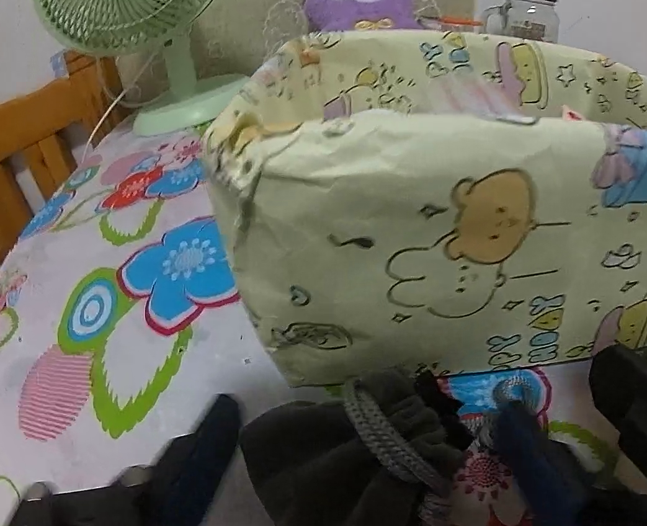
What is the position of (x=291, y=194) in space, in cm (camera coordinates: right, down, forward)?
(-0.6, -1.3, 7.1)

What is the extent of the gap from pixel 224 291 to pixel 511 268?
0.136 meters

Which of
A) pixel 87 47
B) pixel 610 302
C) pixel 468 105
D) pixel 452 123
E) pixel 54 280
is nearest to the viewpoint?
pixel 452 123

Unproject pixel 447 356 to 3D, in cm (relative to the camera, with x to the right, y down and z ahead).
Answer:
(3.9, 2.9, 11.3)

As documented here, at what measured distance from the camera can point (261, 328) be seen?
0.110m

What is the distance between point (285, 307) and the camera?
0.096 m

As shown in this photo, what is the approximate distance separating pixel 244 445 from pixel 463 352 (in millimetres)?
71

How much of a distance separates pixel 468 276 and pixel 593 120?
0.611ft

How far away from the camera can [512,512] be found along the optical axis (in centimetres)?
9.0

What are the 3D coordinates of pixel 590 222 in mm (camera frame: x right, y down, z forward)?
(63, -11, 75)

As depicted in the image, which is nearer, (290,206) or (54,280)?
(290,206)

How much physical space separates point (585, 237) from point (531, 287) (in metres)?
0.020

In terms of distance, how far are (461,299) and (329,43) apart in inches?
6.25

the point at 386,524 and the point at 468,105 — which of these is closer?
the point at 386,524

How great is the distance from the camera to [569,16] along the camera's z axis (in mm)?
447

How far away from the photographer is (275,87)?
125 millimetres

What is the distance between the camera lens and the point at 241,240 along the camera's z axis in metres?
0.083

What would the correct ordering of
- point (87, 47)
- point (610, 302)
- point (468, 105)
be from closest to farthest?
1. point (610, 302)
2. point (468, 105)
3. point (87, 47)

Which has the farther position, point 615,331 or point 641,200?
point 615,331

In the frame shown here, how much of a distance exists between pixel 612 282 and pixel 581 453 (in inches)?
2.45

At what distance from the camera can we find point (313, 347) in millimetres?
109

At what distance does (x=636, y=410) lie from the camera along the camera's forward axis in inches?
2.12

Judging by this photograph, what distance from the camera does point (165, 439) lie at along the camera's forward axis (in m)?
0.127
